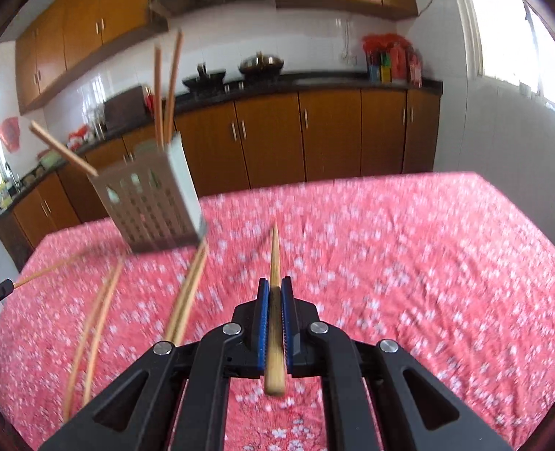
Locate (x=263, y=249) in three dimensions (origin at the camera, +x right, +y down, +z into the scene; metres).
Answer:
(-0.017, 0.030, 0.286)

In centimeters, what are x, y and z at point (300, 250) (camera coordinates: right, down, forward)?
(2.9, 3.0, 27.6)

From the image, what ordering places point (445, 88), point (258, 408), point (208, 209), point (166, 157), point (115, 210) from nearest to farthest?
point (258, 408) < point (166, 157) < point (115, 210) < point (208, 209) < point (445, 88)

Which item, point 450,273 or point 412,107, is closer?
point 450,273

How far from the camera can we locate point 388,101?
1223 mm

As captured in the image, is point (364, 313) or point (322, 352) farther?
point (364, 313)

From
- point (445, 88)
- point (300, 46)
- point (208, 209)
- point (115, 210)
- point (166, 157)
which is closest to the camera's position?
point (166, 157)

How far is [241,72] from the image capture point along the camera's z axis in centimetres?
126.8

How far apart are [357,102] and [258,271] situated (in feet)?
4.550

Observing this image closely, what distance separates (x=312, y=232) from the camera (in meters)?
0.302

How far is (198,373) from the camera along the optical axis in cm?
5.1

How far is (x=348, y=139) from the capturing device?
4.520 ft

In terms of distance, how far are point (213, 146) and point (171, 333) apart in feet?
4.197

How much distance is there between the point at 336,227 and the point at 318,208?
5.3cm

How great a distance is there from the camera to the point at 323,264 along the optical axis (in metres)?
0.253

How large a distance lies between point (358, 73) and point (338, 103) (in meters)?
0.754

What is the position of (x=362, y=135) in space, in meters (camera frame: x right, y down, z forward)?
(0.578, -0.609, 1.367)

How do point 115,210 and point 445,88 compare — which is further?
point 445,88

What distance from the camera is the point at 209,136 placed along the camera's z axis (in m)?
1.244

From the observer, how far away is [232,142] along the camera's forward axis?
1294 millimetres

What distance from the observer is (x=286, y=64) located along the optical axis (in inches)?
58.57

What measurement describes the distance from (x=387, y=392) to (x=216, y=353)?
5.3 centimetres

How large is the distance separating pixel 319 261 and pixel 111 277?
11.77 inches
